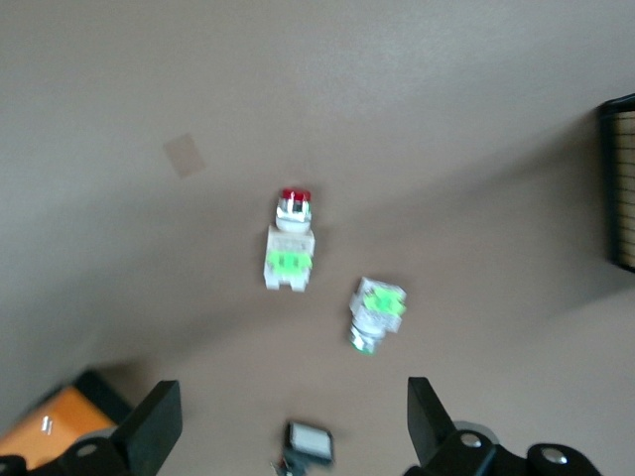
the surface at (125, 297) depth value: 32.7 cm
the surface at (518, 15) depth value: 30.5 cm
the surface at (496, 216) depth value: 35.0 cm
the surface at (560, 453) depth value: 9.5 cm
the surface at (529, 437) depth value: 42.9 cm
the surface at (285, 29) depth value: 28.7 cm
